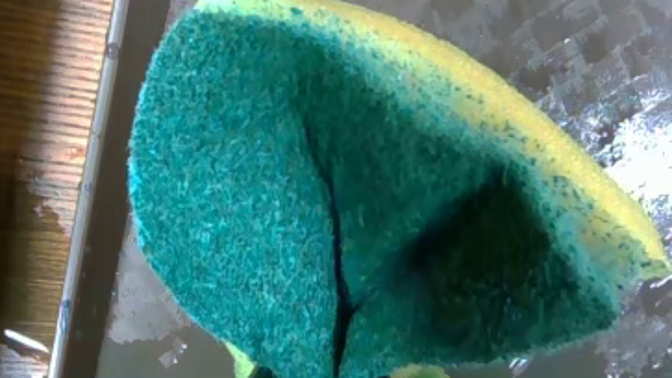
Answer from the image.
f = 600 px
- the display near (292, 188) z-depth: Display not found
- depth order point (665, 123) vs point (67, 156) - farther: Point (665, 123)
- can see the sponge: Yes
